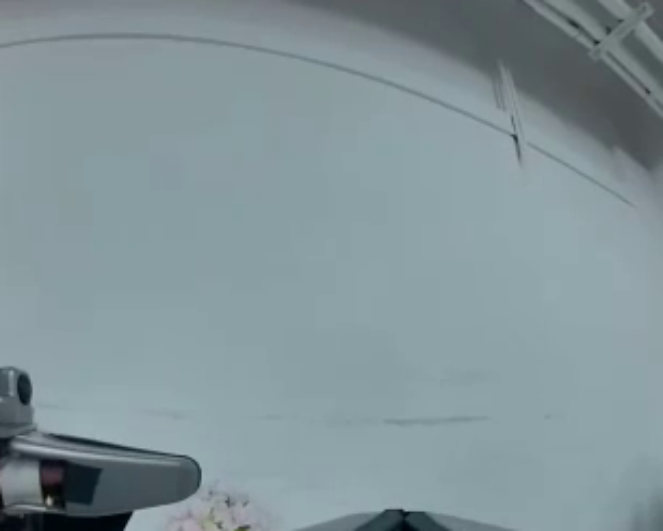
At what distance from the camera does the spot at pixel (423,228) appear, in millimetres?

860 millimetres

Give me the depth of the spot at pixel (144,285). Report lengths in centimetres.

66.1 centimetres

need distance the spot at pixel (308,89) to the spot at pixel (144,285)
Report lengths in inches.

27.8 inches

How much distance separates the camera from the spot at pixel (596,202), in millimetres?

1162 millimetres

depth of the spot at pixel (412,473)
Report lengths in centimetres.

58.2 centimetres

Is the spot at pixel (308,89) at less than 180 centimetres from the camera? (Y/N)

Y

